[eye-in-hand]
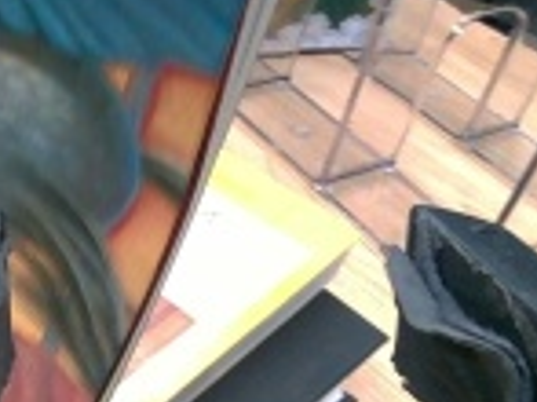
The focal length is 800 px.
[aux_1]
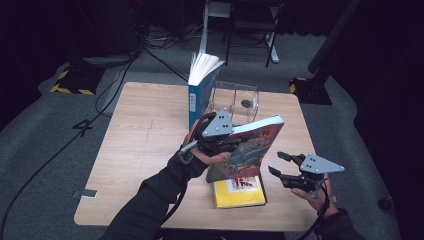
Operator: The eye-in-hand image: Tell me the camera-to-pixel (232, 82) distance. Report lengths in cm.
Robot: 10.8
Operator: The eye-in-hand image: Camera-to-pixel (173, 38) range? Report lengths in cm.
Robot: 10.9
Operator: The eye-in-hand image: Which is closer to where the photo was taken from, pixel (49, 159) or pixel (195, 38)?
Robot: pixel (195, 38)
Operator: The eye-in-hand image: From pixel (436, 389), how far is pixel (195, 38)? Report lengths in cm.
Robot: 5.4
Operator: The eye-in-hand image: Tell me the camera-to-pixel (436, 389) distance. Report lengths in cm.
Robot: 9.0
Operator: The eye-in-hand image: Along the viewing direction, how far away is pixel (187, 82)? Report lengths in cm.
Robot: 11.0
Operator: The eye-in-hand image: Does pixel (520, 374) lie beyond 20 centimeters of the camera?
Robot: no
